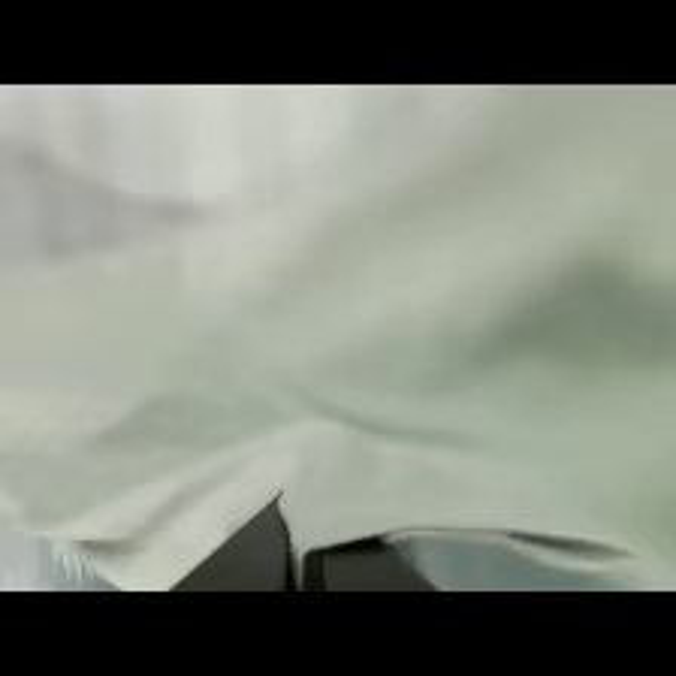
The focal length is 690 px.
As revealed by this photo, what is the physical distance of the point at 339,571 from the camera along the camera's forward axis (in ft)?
0.467

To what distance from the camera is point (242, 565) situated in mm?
142

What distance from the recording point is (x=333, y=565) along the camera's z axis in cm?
14.6

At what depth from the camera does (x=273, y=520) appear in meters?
0.169
